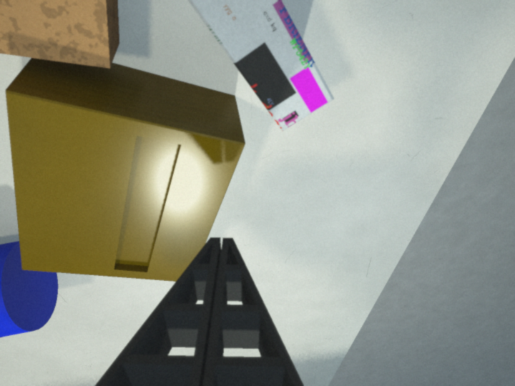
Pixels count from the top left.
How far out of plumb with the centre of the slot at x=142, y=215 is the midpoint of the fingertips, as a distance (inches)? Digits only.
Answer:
1.2
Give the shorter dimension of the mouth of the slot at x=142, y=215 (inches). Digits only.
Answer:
0.6
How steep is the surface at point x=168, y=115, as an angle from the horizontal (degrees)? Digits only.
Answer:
90
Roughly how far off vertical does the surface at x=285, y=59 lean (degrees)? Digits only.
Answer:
90
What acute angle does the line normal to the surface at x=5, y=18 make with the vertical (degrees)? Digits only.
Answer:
0
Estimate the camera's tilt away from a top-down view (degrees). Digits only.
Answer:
43
